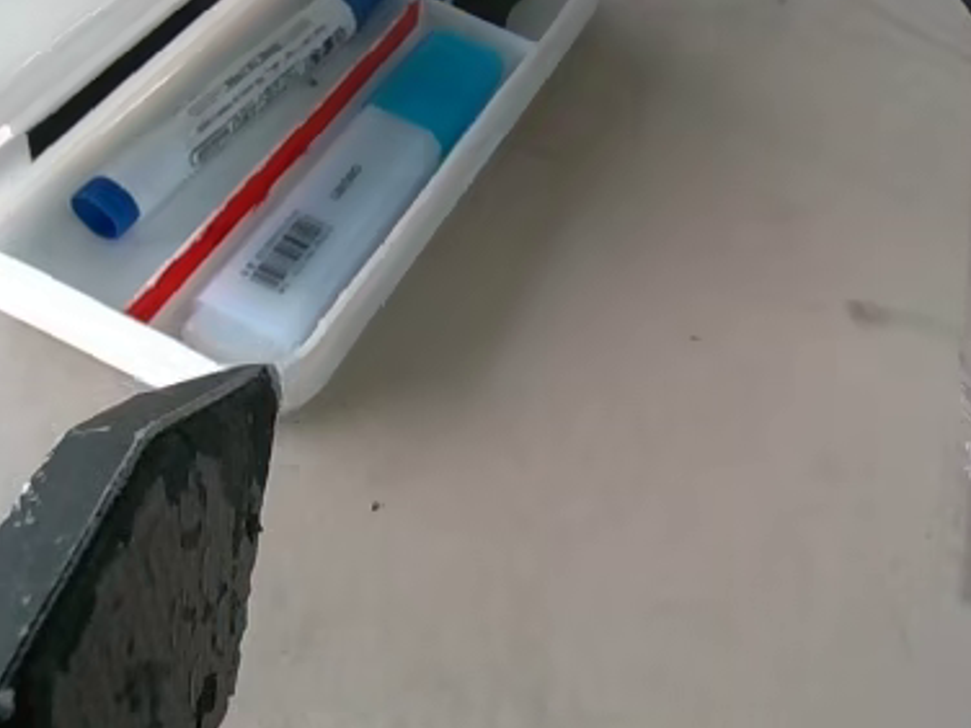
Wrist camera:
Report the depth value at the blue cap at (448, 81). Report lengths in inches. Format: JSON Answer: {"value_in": 10.8}
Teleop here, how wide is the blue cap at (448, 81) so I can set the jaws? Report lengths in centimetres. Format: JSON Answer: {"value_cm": 2.6}
